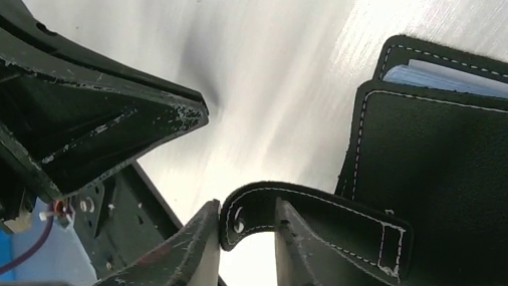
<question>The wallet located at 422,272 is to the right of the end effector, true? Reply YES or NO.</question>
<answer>YES</answer>
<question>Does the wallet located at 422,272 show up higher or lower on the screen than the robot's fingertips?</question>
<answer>lower</answer>
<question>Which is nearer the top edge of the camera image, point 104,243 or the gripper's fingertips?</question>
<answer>the gripper's fingertips</answer>
